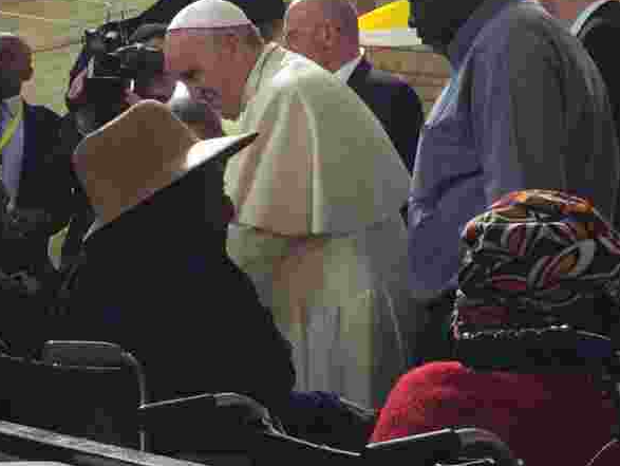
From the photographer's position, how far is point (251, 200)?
326 cm

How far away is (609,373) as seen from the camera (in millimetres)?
1737

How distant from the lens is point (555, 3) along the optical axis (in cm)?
337

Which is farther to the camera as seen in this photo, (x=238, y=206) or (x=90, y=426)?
(x=238, y=206)

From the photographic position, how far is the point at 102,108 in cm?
384

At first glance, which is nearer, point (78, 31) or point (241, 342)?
point (241, 342)

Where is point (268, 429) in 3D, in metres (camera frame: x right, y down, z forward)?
(-0.05, 0.23, 1.58)

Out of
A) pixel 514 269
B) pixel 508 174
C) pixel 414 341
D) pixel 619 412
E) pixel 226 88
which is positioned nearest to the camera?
pixel 619 412

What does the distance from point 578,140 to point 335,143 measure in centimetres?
70

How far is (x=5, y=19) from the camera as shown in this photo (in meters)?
1.43

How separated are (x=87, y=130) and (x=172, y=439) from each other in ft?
6.99

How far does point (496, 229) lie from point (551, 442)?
0.96 ft

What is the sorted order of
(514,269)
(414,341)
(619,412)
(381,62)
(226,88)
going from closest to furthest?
(619,412) → (514,269) → (414,341) → (226,88) → (381,62)

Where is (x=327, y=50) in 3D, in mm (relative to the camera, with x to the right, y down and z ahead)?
(53, -539, 3972)

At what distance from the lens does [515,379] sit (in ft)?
6.04

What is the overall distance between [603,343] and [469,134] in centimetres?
111

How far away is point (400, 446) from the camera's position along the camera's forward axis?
4.51 feet

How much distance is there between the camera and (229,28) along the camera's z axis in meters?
3.78

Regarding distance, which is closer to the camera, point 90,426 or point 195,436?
point 195,436

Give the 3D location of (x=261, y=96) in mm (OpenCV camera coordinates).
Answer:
(-122, -341, 3368)

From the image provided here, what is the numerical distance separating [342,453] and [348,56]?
8.50ft

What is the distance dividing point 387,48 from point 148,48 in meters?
2.83

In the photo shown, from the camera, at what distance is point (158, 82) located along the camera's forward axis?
13.7 feet
